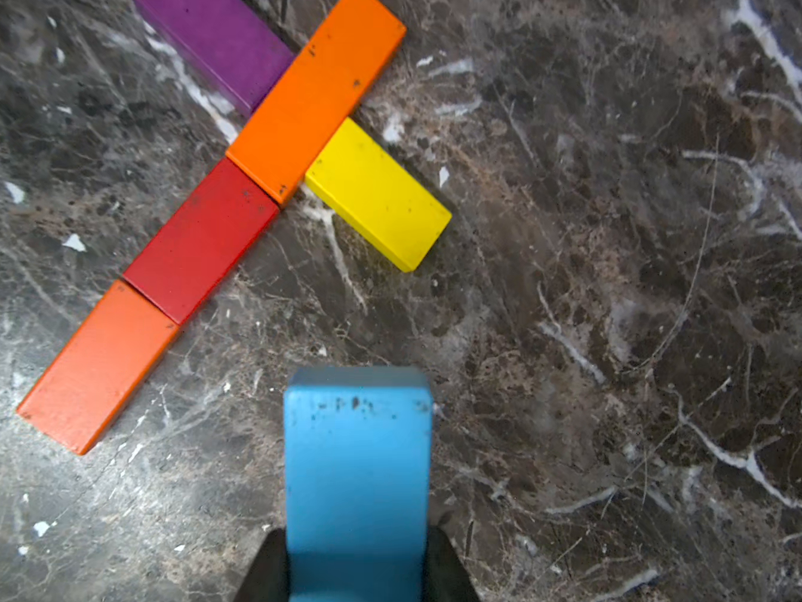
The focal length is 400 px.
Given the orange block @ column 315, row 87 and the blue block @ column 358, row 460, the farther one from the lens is the orange block.
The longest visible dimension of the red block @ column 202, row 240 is 61 mm.
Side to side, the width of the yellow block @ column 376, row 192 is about 32 mm.
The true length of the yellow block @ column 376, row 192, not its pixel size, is 60 mm.
